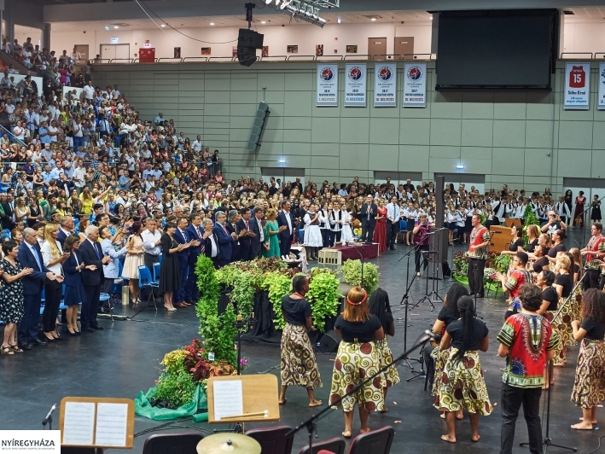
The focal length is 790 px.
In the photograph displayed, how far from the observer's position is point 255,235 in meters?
16.7

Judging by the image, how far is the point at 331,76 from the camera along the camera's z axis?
3164 cm

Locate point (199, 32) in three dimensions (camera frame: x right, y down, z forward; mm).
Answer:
(-4656, -8758, 35839)

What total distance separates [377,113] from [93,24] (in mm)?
13955

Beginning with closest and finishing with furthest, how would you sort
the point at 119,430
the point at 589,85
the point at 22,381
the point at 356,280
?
1. the point at 119,430
2. the point at 22,381
3. the point at 356,280
4. the point at 589,85

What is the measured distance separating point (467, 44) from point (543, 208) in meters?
6.68

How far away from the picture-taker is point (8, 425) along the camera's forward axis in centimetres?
805

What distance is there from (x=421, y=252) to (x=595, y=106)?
17017 millimetres

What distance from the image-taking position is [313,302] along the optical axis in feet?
35.5

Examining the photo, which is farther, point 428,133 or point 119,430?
point 428,133

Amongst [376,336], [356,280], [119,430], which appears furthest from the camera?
[356,280]

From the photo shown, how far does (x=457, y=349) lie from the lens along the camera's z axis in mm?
7568

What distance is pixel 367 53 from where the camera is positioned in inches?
1318

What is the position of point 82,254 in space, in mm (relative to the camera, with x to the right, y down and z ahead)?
(-3244, 409, 11739)

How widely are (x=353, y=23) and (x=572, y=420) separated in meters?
27.4

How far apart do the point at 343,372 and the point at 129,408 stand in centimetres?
278

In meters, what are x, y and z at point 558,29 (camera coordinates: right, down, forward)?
(9.31, -7.18, 28.65)

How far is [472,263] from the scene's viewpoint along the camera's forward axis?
15.4m

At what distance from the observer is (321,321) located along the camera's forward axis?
1088 centimetres

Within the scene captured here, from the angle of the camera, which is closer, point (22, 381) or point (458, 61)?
point (22, 381)

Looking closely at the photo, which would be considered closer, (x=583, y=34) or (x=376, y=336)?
(x=376, y=336)

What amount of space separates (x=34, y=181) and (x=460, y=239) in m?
13.1

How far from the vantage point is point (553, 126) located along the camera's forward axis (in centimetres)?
2934
